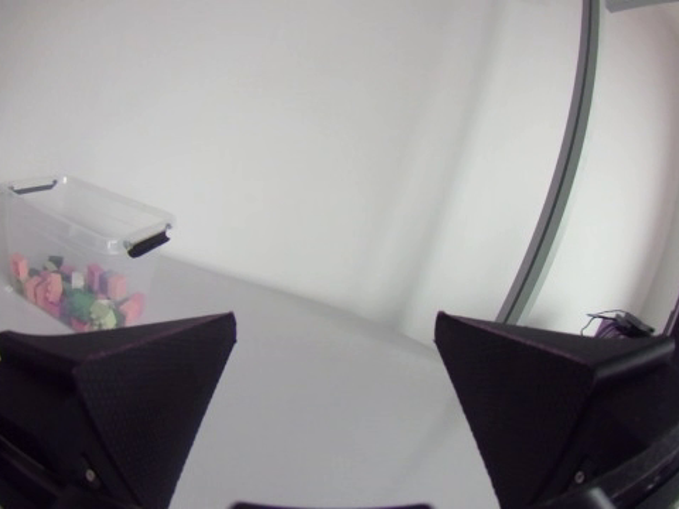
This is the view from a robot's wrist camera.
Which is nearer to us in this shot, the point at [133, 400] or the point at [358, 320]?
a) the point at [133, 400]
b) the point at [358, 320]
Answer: a
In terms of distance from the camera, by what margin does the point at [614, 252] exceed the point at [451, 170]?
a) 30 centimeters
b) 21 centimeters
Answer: b
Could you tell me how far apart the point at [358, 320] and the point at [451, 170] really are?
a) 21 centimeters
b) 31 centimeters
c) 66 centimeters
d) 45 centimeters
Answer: d
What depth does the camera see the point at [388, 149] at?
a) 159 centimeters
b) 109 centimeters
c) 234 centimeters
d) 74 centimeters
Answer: d
